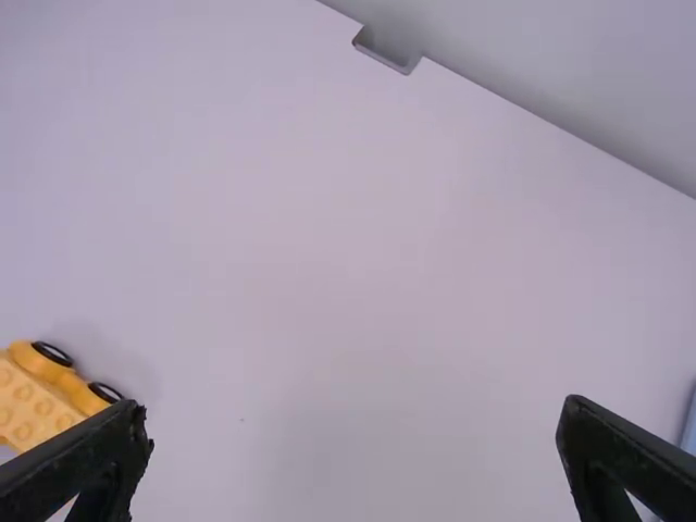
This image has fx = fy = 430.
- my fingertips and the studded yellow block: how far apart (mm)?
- ~247 mm
